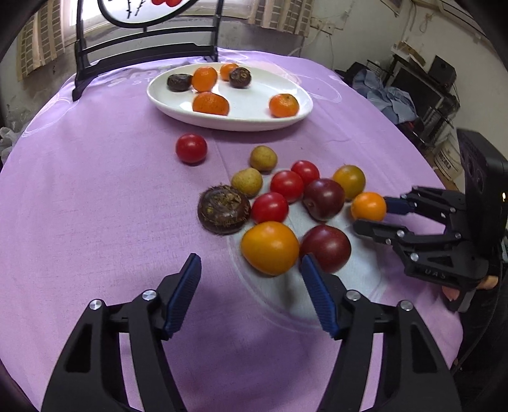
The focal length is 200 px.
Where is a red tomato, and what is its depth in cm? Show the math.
Pixel: (270, 206)
Edges: (251, 208), (288, 206)
Apparent size = sqrt((288 - 251)^2 + (208 - 206)^2) = 37 px
Actual size ≈ 2.9 cm
Distance = focal length * actual size / apparent size = 200 * 2.9 / 37 = 15.7 cm
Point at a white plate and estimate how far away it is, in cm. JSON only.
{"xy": [249, 113], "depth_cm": 25.3}
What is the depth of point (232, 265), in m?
0.140
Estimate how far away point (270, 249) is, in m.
0.121
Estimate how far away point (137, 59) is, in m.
0.300
